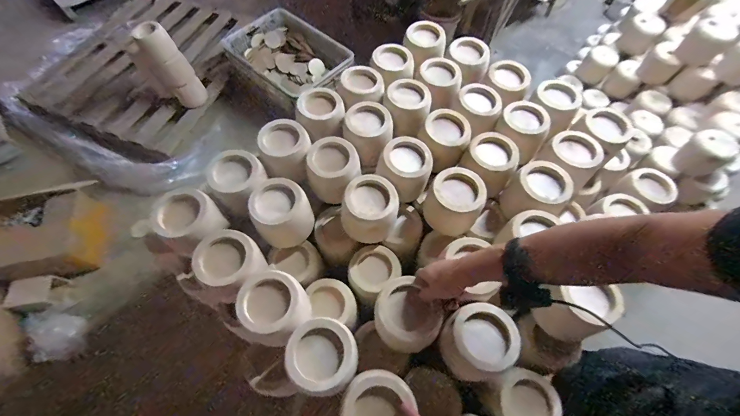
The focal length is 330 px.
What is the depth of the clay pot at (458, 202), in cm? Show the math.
Edges: (471, 170), (438, 232)
True size: about 17.0 cm
Size in pixels = sqrt((471 - 438)^2 + (232 - 170)^2) = 70 px
Depth = focal length * true size / size in pixels = 330 * 17.0 / 70 = 80.1 cm
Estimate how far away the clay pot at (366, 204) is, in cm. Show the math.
Edges: (369, 174), (369, 244)
True size: about 17.3 cm
Size in pixels = 244 - 174 = 70 px
Depth = focal length * true size / size in pixels = 330 * 17.3 / 70 = 81.6 cm
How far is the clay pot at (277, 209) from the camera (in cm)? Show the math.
Edges: (281, 177), (281, 248)
True size: about 17.2 cm
Size in pixels = 248 - 177 = 71 px
Depth = focal length * true size / size in pixels = 330 * 17.2 / 71 = 79.9 cm
